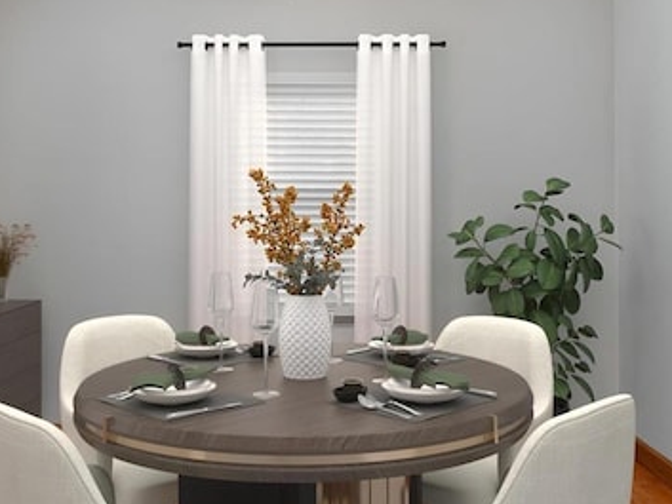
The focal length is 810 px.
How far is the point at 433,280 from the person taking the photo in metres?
4.79

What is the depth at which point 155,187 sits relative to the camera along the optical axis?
15.4 feet

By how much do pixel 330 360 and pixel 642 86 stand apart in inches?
111

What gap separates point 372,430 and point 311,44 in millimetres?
3266

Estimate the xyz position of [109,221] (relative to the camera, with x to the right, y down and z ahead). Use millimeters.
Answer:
(-1339, -180, 4705)

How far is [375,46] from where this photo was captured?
4657 millimetres

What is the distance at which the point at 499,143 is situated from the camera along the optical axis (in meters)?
4.79

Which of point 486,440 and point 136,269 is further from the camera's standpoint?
point 136,269

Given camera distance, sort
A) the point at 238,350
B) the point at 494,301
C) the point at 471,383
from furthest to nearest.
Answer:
the point at 494,301 → the point at 238,350 → the point at 471,383

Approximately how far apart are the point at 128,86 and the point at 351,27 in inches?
53.3

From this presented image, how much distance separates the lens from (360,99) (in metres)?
4.59

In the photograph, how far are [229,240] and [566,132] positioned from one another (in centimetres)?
206

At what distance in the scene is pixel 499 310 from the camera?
4.22 m

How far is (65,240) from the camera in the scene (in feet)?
15.4

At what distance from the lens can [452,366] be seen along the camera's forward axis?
2468 millimetres

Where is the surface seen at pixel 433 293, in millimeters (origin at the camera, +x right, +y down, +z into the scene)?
(562, 241, 4794)

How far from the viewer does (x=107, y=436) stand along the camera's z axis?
181 centimetres

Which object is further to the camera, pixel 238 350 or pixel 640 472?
pixel 640 472

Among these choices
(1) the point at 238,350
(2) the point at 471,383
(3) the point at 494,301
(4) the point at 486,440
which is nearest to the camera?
(4) the point at 486,440

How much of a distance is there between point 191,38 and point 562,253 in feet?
7.89

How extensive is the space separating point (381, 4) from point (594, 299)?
2.12 metres

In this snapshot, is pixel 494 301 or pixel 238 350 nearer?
pixel 238 350

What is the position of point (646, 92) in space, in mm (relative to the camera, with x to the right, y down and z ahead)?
(1640, -852, 4374)
